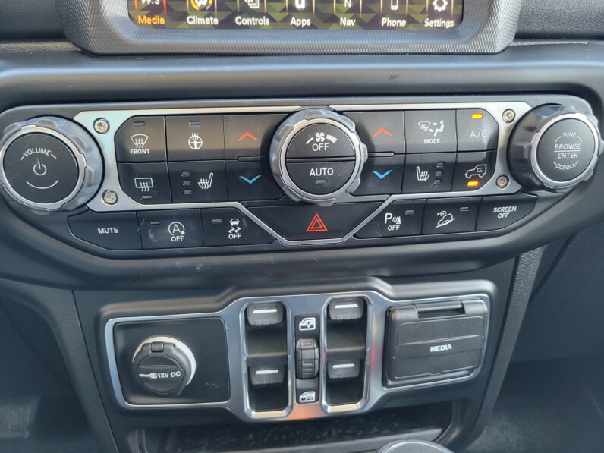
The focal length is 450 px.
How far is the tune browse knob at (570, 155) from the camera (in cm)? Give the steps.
Opposite edges: (567, 111), (566, 189)
Physical size ≈ 4.3 cm
Size in the image = sqrt((567 - 566)^2 + (189 - 111)^2) = 78 px
Distance from the camera = focal length * physical size / size in the image = 450 * 4.3 / 78 = 24.8 cm
